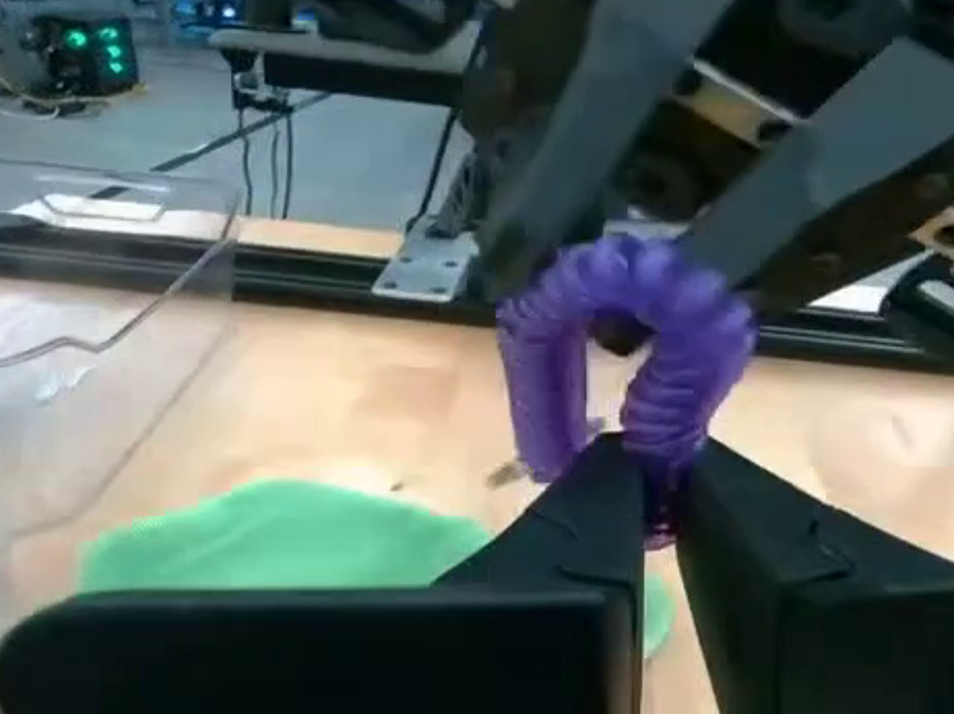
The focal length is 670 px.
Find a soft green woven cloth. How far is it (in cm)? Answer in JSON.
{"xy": [279, 535], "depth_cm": 28.4}
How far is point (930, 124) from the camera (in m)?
0.112
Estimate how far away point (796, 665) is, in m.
0.062
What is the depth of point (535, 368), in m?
0.100
